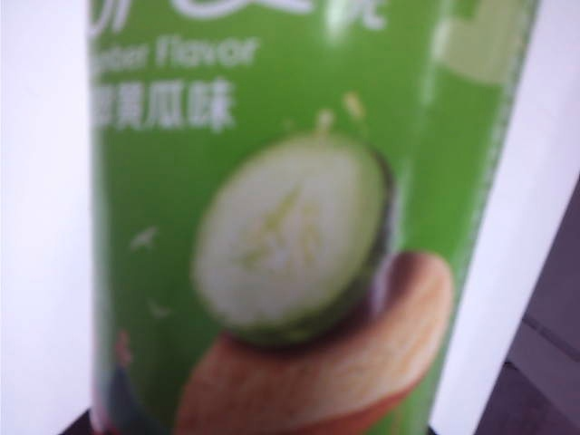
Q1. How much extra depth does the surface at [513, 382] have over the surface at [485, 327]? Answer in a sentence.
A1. The offset in depth of the surface at [513, 382] relative to the surface at [485, 327] is 27.7 inches.

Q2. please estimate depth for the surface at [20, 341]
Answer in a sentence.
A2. Looking through the camera, the surface at [20, 341] is about 8.7 inches away.

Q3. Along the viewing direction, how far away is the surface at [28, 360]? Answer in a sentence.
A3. The z-distance from the camera to the surface at [28, 360] is 8.7 inches.

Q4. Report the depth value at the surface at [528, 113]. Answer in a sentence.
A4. Looking through the camera, the surface at [528, 113] is about 9.3 inches away.

